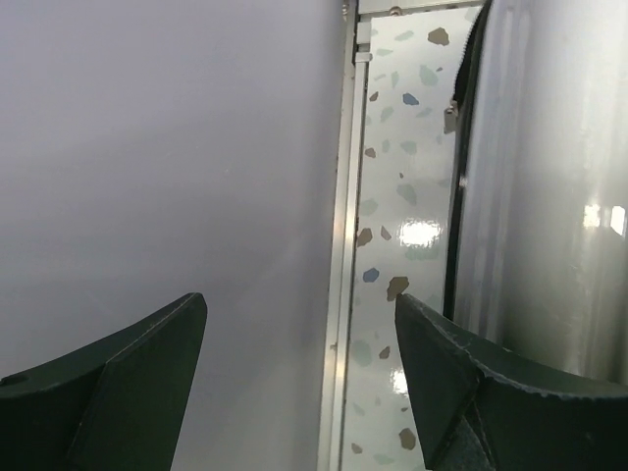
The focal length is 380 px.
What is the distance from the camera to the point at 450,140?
0.32 m

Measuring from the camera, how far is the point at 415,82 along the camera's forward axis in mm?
331

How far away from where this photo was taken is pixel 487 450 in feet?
0.23

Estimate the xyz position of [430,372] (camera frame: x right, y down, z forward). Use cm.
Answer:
(3.0, 3.7, 10.4)

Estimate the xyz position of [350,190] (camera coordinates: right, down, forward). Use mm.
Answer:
(28, -43, 348)

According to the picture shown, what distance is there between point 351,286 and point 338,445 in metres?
0.15

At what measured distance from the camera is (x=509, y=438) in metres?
0.06

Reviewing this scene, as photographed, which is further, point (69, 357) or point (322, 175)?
point (322, 175)

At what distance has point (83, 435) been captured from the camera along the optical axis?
0.07m

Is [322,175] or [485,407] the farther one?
[322,175]

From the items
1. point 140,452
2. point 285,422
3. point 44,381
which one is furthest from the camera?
point 285,422

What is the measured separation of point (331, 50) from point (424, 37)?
82 mm

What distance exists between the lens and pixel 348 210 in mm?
348

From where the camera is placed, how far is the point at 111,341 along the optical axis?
95 millimetres

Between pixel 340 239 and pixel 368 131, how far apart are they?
0.10 meters

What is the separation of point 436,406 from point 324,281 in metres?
0.24

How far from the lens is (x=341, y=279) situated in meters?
0.35

